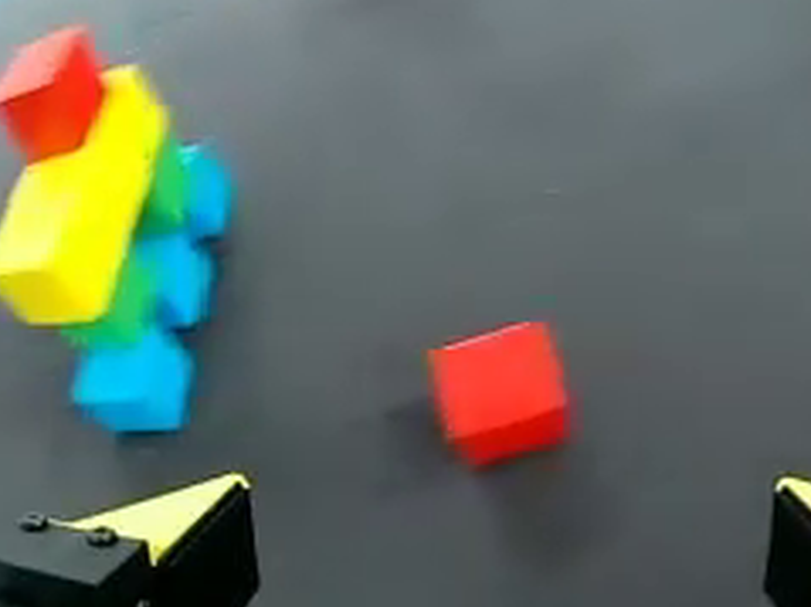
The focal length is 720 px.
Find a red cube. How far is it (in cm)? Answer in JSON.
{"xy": [500, 381], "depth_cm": 20.5}
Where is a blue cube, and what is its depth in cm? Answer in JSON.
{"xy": [130, 384], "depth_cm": 22.3}
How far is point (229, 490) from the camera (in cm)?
10.3
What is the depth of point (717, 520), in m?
0.19
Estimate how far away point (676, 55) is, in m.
0.31
